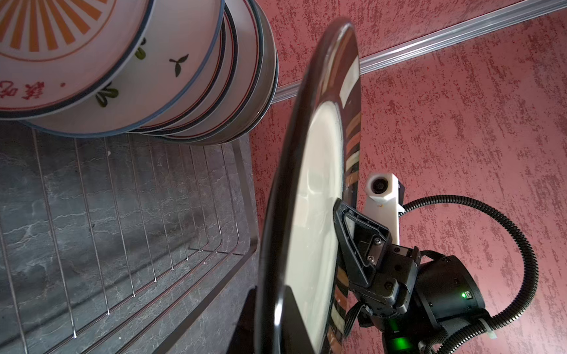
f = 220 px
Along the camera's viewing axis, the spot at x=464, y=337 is 26cm out.
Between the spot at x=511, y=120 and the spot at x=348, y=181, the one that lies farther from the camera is the spot at x=511, y=120.
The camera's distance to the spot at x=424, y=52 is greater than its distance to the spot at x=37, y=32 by 53cm.
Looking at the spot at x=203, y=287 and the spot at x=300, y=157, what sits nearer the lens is the spot at x=300, y=157.
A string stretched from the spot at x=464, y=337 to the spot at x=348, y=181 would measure 21cm.
